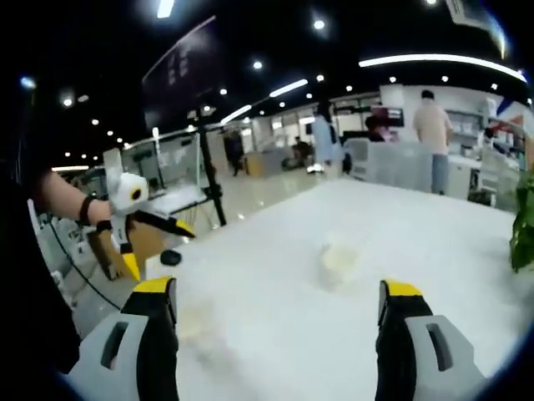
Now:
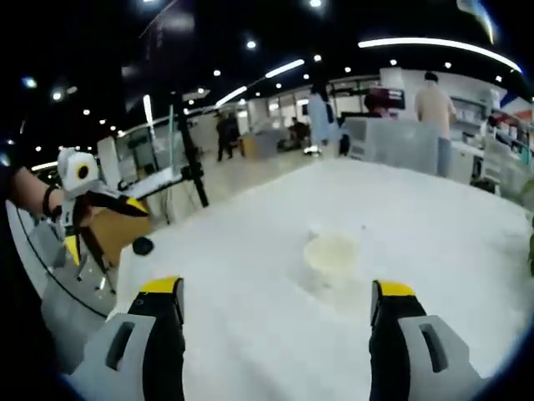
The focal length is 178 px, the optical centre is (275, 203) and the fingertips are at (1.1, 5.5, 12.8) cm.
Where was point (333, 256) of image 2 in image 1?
[341, 265]
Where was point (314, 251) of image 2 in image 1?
[326, 261]
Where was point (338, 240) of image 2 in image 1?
[346, 250]
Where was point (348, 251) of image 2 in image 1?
[355, 261]
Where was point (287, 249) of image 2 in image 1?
[303, 259]
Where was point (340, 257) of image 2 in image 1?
[347, 266]
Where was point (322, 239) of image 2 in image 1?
[332, 250]
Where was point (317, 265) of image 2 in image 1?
[328, 273]
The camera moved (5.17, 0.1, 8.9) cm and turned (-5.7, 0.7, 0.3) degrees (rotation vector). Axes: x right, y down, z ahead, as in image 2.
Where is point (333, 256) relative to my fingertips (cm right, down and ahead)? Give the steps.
Same point in image 1: (341, 265)
Lens distortion: too large to triangulate
Estimated depth ≈ 22.0 cm
Right of the camera ≈ 7.6 cm
Down from the camera ≈ 7.1 cm
From the fingertips = (right, down, depth) - fingertips = (7.6, 7.1, 22.0) - (1.1, 5.5, 12.8) = (6.5, 1.6, 9.2) cm
Would the fingertips close on that exact spot? no
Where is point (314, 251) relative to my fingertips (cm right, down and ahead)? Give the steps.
Same point in image 1: (326, 261)
Lens distortion: too large to triangulate
Estimated depth ≈ 23.7 cm
Right of the camera ≈ 5.4 cm
Down from the camera ≈ 6.7 cm
From the fingertips = (right, down, depth) - fingertips = (5.4, 6.7, 23.7) - (1.1, 5.5, 12.8) = (4.3, 1.2, 10.9) cm
Would the fingertips close on that exact spot? no
